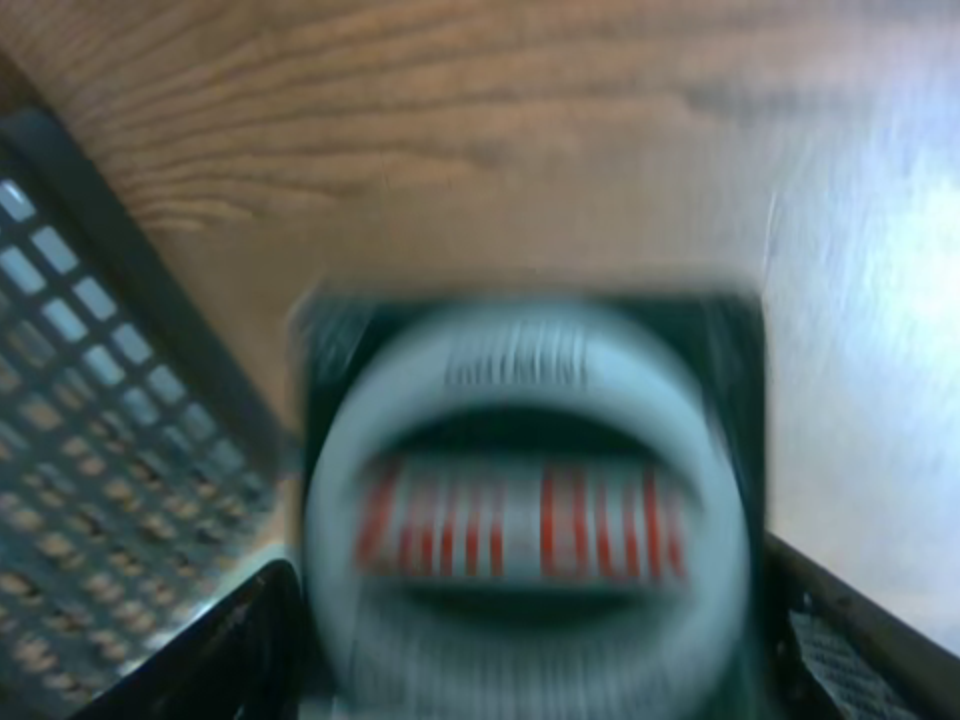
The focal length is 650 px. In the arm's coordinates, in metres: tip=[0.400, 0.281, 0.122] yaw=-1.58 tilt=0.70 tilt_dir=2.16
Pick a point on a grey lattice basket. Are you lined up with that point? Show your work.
Grey lattice basket: at (75, 437)
Spot straight below the gripper: (788, 199)
Error right in the image ≈ -0.333 m
Error up in the image ≈ -0.230 m
Image right, in the arm's axes = (cos(yaw), sin(yaw)) = (cos(-1.58), sin(-1.58)) = (-0.009, -1.000)
Image up, in the arm's axes = (-sin(yaw), cos(yaw)) = (1.000, -0.009)
Move = error right × image right + error up × image up = -0.333 × (-0.009, -1.000) + (-0.230) × (1.000, -0.009) = (-0.227, 0.335) m
Target = tip + move = (0.400, 0.281) + (-0.227, 0.335) = (0.173, 0.616) m
Length of the move = √((-0.227)² + 0.335²) = 0.405 m
Lined up (within 0.02 m)? 0.405 ≥ 0.02, so no
